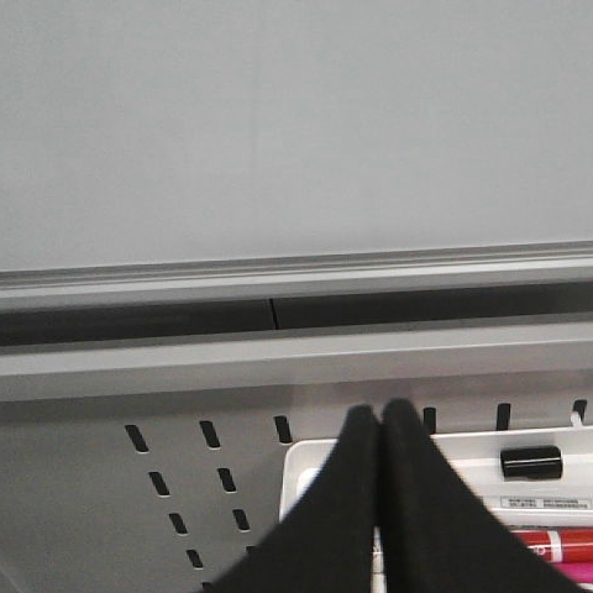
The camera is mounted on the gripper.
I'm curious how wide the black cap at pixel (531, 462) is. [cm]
1.8 centimeters
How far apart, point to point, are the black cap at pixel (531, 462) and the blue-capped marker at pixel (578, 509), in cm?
Roughly 3.3 centimeters.
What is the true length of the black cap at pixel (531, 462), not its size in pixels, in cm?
It's 3.4 centimeters long.
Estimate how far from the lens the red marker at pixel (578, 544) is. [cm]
Close to 29.9 centimeters.
